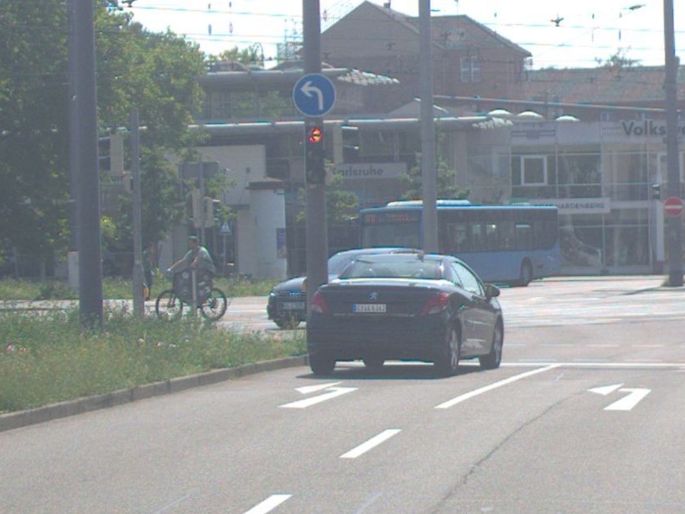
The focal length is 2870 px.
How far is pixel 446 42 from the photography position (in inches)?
1854

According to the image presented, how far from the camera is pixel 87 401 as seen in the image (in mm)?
24617

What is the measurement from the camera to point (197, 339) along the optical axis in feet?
103

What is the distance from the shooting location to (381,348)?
3238 cm

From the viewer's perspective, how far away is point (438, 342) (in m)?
32.3

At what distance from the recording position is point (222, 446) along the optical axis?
69.5ft

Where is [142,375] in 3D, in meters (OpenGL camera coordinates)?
(-1.84, -1.08, -26.56)

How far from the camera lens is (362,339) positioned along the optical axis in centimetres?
3242

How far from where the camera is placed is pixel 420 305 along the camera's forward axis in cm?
3208

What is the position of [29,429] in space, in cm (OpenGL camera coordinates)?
(-246, -135, -2270)

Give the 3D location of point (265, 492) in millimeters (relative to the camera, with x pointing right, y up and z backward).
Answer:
(-468, -1419, -17400)

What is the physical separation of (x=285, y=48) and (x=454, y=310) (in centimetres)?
853

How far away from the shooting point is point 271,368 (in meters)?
32.5
